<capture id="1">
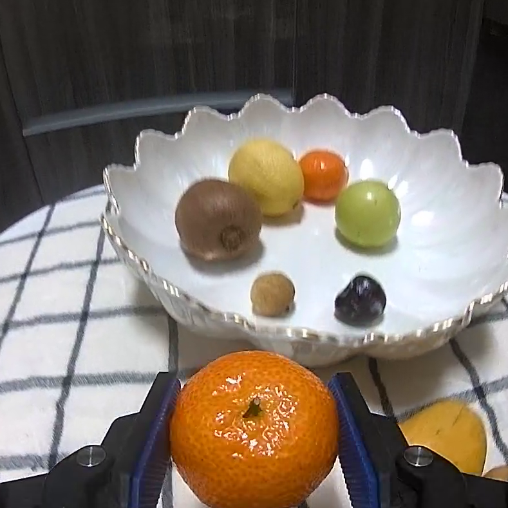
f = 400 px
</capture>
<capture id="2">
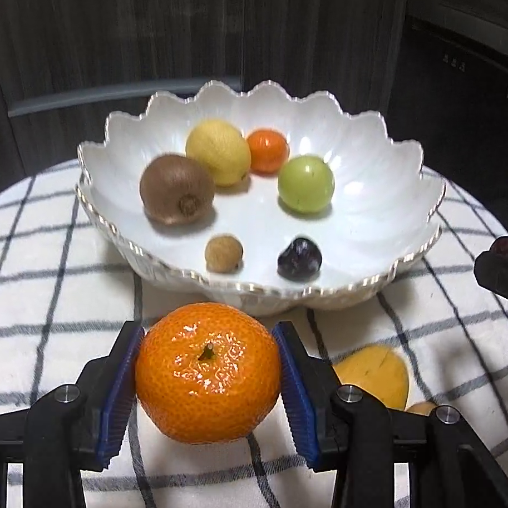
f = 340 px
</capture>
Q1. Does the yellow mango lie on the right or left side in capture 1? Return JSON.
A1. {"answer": "right"}

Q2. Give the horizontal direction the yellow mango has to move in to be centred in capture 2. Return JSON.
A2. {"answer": "left"}

